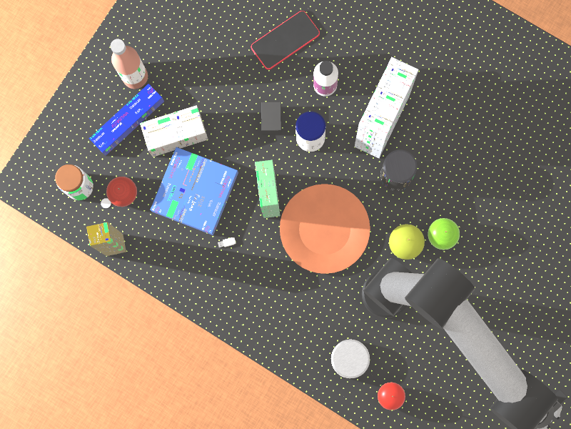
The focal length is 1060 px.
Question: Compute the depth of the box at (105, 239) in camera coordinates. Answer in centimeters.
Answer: 223 cm.

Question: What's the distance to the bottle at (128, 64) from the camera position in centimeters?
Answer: 232 cm.

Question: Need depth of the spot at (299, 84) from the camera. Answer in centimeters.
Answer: 246 cm or so.

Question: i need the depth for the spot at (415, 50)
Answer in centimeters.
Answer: I'd say 247 cm.

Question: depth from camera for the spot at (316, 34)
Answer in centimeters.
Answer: 247 cm from the camera.

